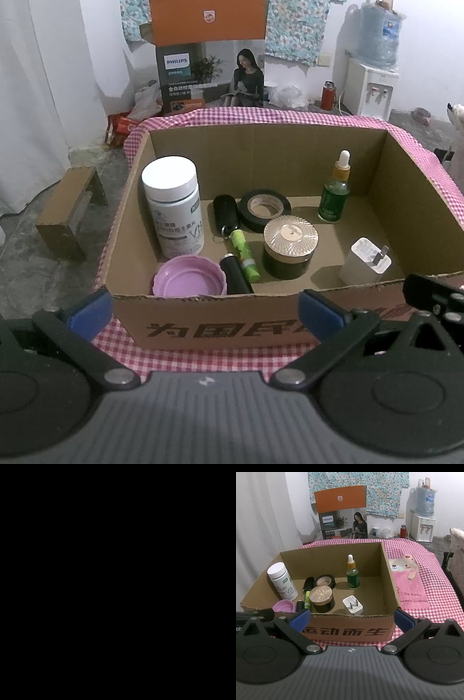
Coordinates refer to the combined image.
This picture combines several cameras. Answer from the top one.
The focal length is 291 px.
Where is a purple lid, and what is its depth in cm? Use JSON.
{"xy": [189, 280], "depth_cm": 30.4}
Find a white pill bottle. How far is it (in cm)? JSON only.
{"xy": [172, 208], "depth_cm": 26.8}
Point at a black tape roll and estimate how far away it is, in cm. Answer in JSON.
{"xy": [265, 211], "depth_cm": 37.3}
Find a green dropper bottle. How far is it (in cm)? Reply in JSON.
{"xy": [335, 192], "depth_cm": 31.9}
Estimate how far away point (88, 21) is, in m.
1.026
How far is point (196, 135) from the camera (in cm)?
33.0
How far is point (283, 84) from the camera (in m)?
1.678
